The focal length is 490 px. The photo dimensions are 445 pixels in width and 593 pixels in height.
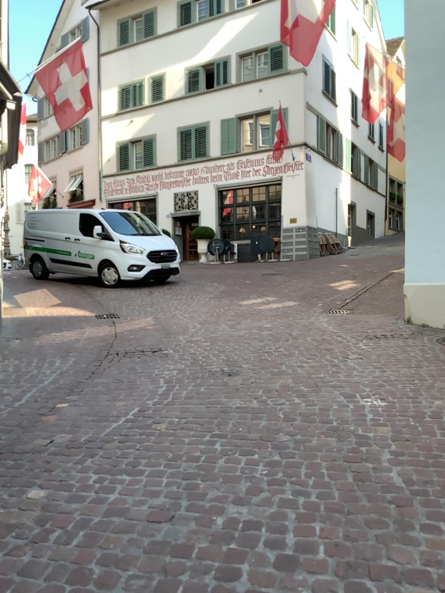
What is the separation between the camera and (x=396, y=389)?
3734mm

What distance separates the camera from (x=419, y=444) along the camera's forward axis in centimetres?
280

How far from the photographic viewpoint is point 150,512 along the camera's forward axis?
2.27m

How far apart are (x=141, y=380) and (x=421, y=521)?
272 cm

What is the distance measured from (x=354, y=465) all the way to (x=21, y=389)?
2879mm

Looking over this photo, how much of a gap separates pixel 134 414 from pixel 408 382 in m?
2.15

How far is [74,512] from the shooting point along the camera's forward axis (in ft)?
7.59

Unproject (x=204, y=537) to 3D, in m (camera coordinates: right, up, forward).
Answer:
(-0.08, -1.02, 2.06)

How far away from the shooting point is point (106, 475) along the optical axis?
104 inches

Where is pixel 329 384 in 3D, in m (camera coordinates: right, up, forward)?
(0.85, -0.72, 3.92)

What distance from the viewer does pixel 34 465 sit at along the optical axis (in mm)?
2828

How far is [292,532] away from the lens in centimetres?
205

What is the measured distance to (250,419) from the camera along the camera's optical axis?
10.8ft

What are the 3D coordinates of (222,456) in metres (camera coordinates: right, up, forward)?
(-0.01, -0.92, 2.78)

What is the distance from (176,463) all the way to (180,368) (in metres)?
1.88

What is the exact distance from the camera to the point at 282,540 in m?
2.01
